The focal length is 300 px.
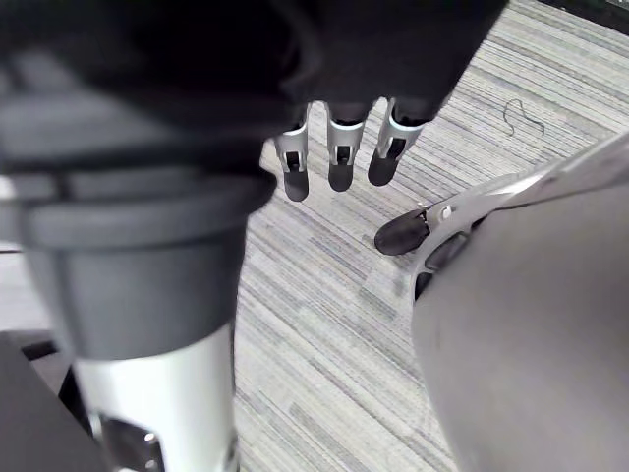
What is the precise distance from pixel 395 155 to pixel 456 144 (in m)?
0.519

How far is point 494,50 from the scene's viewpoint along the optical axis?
1.843 feet

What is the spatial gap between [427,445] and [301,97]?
28.75 inches

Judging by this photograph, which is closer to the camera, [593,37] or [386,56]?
[386,56]

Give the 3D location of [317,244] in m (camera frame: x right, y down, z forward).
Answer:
(0.027, -0.007, 0.686)

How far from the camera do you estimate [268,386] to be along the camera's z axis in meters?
0.735

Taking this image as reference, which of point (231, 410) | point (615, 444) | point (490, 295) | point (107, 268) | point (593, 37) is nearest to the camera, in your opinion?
point (107, 268)

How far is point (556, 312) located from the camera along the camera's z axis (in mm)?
125

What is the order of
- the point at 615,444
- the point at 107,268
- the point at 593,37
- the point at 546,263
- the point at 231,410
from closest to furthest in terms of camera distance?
the point at 107,268
the point at 231,410
the point at 615,444
the point at 546,263
the point at 593,37

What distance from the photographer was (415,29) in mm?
58

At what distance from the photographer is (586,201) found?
0.129 m

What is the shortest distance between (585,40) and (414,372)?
67.6 centimetres

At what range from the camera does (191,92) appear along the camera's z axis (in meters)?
0.046

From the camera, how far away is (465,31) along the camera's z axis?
62mm

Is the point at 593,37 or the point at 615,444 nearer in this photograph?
the point at 615,444

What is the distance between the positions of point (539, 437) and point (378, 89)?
0.143m

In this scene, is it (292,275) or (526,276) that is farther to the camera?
(292,275)

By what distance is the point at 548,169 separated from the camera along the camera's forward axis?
178 mm

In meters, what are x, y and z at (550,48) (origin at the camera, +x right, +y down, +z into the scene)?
(0.438, -0.355, 0.528)

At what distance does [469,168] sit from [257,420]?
0.750m

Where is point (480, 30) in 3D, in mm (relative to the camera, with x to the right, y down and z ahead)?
(37, -46, 64)

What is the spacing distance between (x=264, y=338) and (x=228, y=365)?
70.3cm

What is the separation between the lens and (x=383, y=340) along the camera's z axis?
63.0 cm
